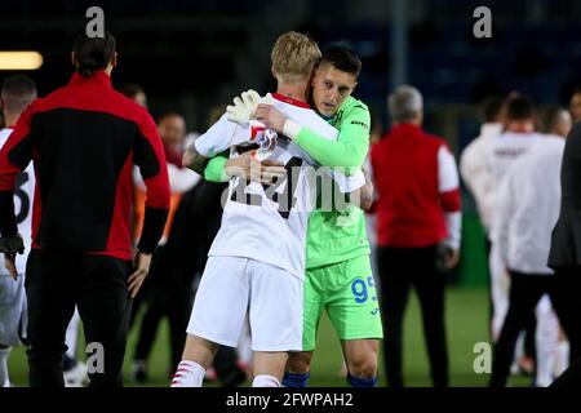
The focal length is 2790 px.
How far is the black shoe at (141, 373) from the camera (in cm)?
2023.4
